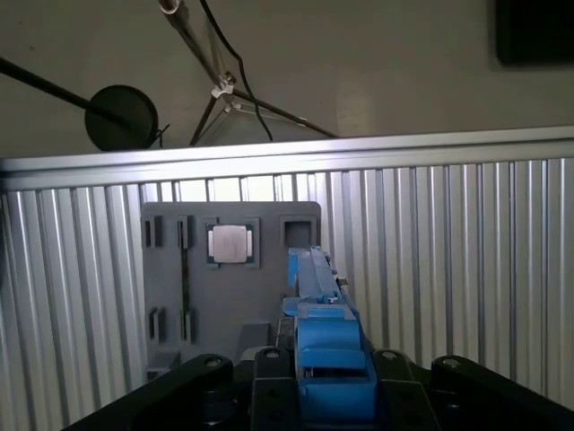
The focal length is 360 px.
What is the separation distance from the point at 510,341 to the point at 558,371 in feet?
0.230

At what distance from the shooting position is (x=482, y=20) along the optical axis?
48.26 inches

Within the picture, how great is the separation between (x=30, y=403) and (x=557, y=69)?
5.455ft

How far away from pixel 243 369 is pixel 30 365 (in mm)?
438

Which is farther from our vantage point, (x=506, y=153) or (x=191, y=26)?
(x=191, y=26)

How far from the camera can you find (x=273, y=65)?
3.953 feet

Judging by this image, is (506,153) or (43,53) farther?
(43,53)

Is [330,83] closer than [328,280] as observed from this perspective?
No

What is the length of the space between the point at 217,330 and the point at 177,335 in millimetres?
45

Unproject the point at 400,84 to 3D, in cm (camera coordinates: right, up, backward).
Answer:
(39.3, 46.9, -122.2)

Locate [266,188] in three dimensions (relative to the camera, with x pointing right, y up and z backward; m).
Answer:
(-0.023, 0.038, -0.415)

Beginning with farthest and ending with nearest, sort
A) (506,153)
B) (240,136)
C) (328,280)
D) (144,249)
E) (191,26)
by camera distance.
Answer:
(240,136), (191,26), (506,153), (144,249), (328,280)

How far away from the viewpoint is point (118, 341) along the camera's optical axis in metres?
0.416

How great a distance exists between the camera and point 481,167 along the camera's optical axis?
1.389ft

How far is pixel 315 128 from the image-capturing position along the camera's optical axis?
3.883 feet

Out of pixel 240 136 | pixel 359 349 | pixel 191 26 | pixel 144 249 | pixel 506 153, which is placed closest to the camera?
pixel 359 349

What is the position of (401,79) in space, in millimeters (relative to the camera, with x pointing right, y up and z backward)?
(397, 488, -1222)

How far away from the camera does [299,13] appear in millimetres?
1212

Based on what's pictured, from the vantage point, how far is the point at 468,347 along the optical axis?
430 mm

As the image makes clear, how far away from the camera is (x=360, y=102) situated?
121.7cm

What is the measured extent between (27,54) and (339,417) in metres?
1.515

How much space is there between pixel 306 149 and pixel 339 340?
1.069 ft

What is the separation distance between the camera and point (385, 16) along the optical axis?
122.4 cm
